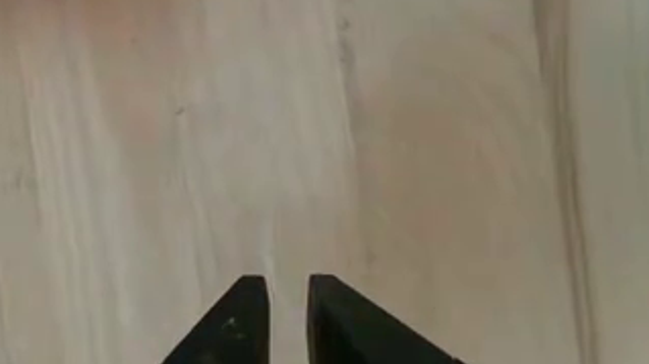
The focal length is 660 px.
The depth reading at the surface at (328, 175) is seventeen centimetres.
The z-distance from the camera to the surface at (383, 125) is seventeen centimetres.
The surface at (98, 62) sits eighteen centimetres from the camera.
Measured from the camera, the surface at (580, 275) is seventeen centimetres away.
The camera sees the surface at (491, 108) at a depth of seventeen centimetres.
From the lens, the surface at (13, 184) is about nineteen centimetres away.
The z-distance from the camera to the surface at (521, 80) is seventeen centimetres.
